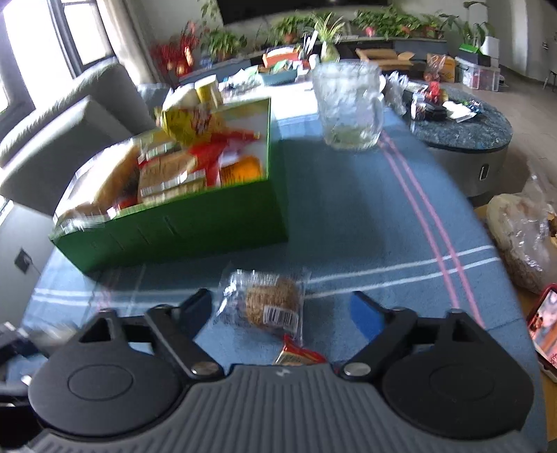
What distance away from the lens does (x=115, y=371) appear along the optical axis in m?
0.047

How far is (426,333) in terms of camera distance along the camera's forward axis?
7.2 centimetres

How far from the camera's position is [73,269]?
0.265m

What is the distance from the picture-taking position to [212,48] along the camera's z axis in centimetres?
178.8

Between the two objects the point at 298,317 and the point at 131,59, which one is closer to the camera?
the point at 298,317

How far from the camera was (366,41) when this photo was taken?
5.835ft

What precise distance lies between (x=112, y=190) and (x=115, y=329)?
8.17 inches

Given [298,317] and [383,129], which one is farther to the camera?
[383,129]

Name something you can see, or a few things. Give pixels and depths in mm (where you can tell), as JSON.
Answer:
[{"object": "phone", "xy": [545, 323]}, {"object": "round dark table", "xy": [462, 125], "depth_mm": 627}, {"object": "glass mug", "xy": [347, 104]}, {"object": "clear-wrapped oat cake", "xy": [267, 304]}]

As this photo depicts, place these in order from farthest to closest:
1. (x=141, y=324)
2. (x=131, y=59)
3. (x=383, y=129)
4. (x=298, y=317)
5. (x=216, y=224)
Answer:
(x=131, y=59)
(x=383, y=129)
(x=216, y=224)
(x=298, y=317)
(x=141, y=324)

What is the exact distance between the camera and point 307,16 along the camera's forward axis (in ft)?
5.578

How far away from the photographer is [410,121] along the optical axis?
2.239 feet

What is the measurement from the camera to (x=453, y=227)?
0.613 ft

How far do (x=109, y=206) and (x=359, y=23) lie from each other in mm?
2572

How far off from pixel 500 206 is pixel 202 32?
2482 millimetres

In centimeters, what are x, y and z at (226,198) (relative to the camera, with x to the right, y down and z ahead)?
(-4.0, -2.3, 18.1)

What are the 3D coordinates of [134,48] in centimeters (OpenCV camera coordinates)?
(-123.6, -152.8, 150.2)

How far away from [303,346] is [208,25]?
8.394 feet
